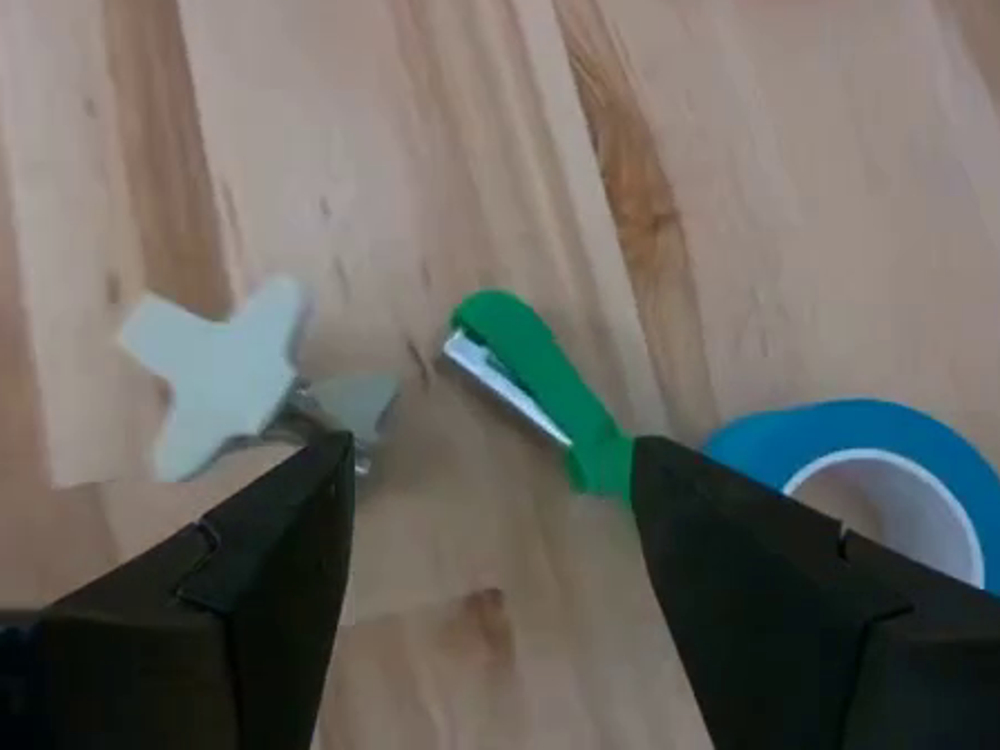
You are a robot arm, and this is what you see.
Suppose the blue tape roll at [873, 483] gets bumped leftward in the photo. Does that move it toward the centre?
yes
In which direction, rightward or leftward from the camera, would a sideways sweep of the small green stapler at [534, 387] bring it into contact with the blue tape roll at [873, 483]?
rightward
